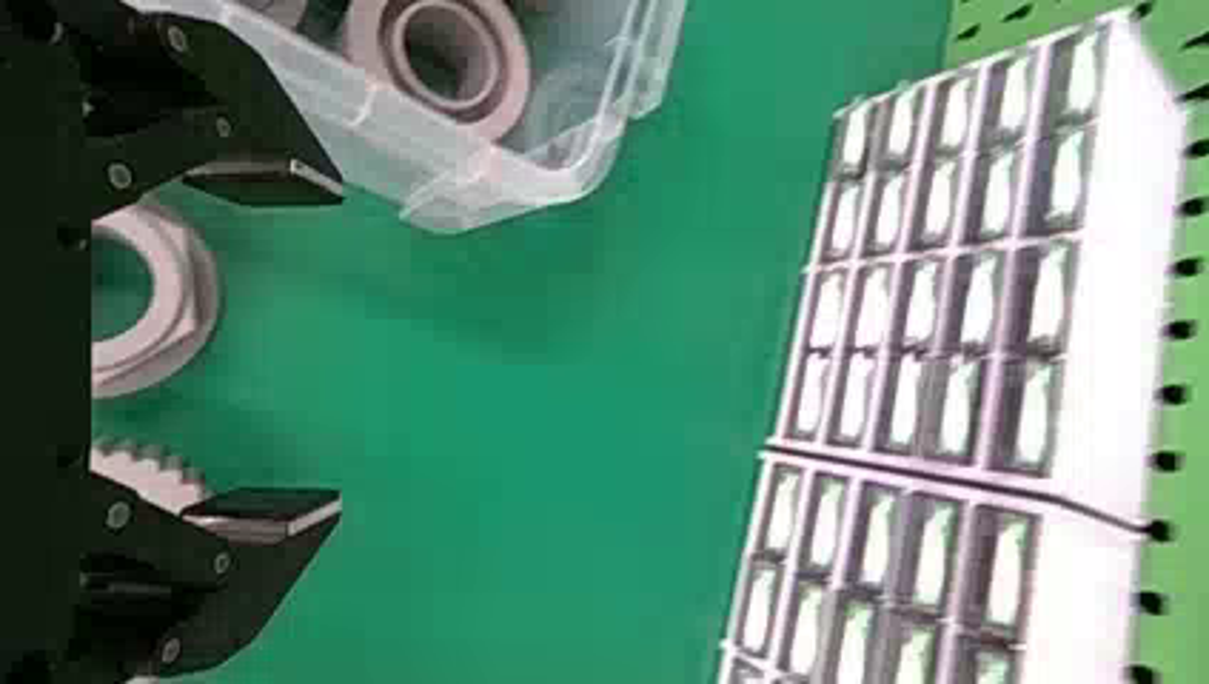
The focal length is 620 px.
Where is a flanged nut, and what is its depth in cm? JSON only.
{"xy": [141, 357], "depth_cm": 25.8}
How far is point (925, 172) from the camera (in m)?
0.492
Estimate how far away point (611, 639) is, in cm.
45.1
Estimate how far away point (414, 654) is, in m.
0.371
